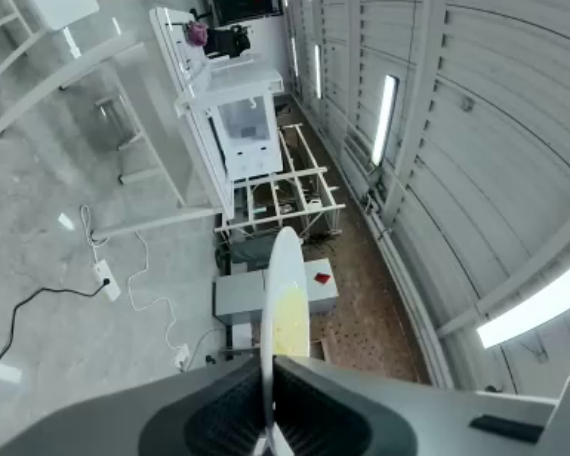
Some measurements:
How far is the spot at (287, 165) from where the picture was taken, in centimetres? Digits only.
409
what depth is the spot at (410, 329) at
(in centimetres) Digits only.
255
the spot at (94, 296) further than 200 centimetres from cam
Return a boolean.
False
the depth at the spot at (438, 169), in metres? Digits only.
2.33
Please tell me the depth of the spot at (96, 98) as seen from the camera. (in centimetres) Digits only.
101
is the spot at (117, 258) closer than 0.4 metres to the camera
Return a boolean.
False
